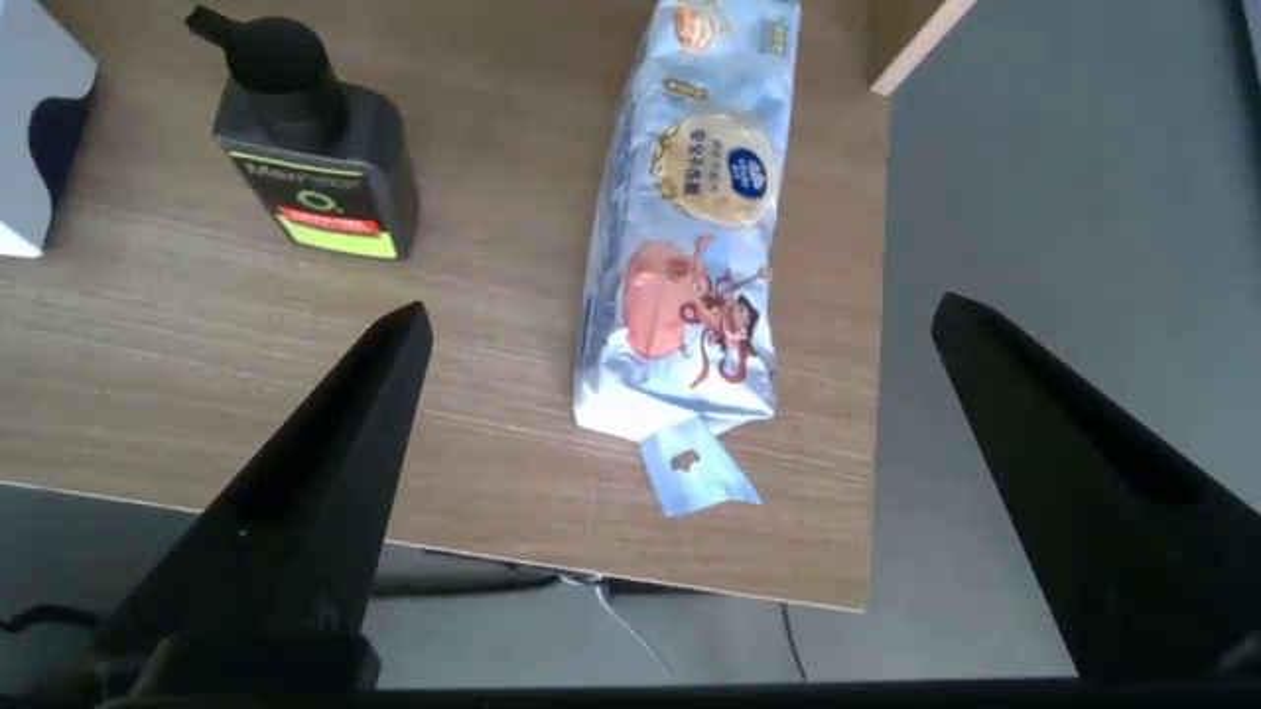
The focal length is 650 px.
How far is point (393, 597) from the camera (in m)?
0.968
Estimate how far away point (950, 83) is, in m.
1.339
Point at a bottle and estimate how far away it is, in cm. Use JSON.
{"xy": [308, 128], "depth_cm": 24.2}
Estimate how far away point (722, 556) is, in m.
0.343
